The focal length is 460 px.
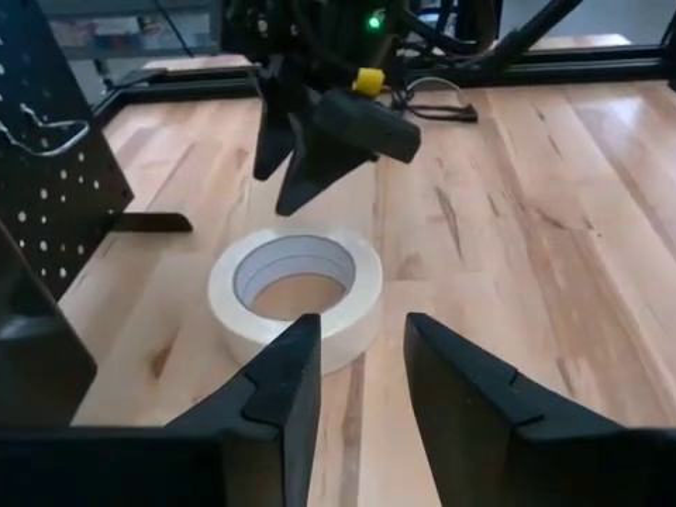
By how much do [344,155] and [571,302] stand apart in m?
0.182

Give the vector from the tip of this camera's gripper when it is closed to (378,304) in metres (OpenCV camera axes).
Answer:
(0.017, 0.012, 0.173)

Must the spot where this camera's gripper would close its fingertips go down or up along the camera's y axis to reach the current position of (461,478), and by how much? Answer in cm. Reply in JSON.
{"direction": "down", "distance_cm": 1.8}

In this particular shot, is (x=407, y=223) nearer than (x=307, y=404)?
No

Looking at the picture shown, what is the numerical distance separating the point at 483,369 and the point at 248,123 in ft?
1.759

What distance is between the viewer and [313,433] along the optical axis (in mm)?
87

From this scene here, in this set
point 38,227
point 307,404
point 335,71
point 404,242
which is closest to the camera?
point 307,404

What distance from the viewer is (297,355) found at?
0.081m

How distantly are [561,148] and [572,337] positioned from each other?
0.808ft

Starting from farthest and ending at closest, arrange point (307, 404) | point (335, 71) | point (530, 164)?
point (530, 164), point (335, 71), point (307, 404)

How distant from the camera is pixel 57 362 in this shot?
203 millimetres

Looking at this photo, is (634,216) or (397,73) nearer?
(634,216)

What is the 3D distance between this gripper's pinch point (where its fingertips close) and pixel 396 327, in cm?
20.1

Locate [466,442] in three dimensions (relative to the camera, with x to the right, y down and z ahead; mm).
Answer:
(21, 31, 75)

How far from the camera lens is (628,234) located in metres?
0.359

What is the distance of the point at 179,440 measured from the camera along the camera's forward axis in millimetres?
35

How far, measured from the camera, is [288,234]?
33.4 centimetres

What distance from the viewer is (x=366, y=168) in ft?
1.512

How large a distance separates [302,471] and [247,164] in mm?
441

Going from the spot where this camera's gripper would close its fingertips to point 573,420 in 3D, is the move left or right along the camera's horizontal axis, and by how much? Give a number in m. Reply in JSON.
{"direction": "right", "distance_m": 0.023}

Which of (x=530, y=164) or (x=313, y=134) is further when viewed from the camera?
(x=530, y=164)

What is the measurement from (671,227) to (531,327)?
0.538ft

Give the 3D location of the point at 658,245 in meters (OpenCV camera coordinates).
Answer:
(0.241, -0.006, 0.346)

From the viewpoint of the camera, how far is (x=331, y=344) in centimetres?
26.4

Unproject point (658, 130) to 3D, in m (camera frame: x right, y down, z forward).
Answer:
(0.330, -0.127, 0.474)

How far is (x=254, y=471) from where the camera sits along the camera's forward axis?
4.6cm

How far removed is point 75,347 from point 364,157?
0.194 meters
